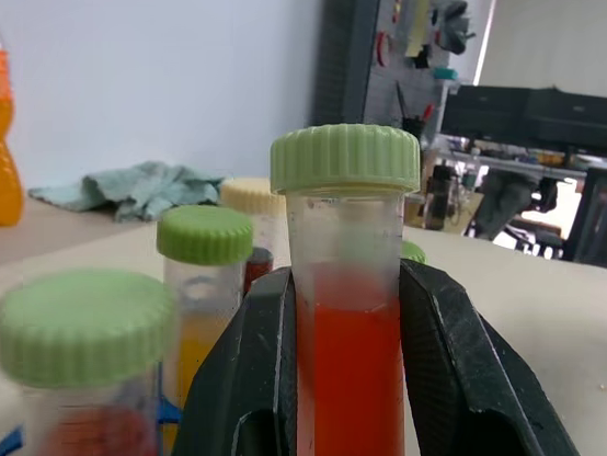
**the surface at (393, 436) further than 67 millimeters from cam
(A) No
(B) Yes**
B

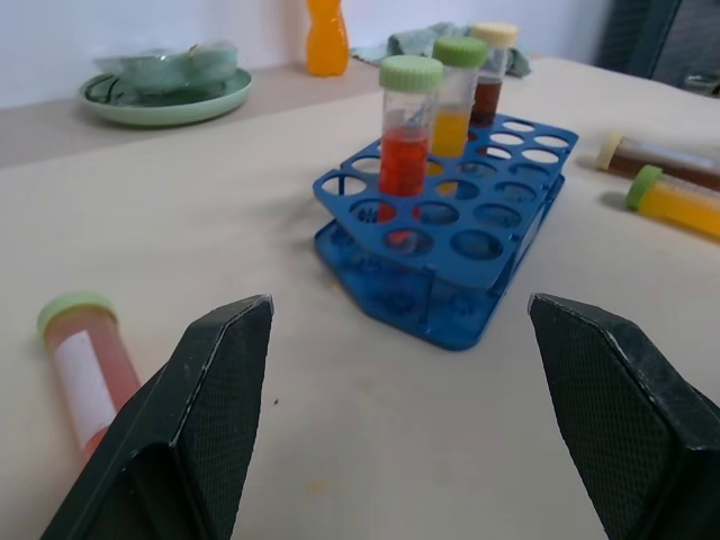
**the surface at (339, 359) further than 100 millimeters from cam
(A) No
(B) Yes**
B

